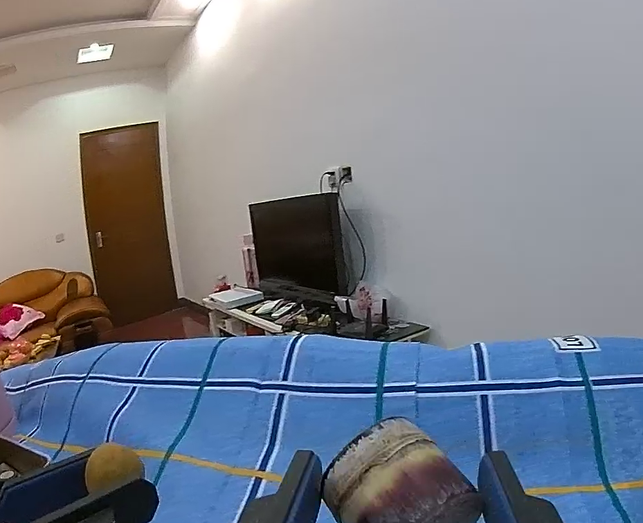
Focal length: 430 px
dist pixel x=461, y=21 to the cloth near x=531, y=429	1420 mm
pixel x=192, y=506 / the round fruit near x=114, y=465 distance	131 mm
foreground pick, the round fruit near x=114, y=465 vs the cloth near x=531, y=429	the round fruit
depth reading for pixel x=461, y=21	1246 mm
range to pixel x=189, y=124	3568 mm
pixel x=192, y=506 depth from viewpoint	235 mm
range to pixel x=472, y=143	1297 mm
pixel x=268, y=120 camera depth	2369 mm
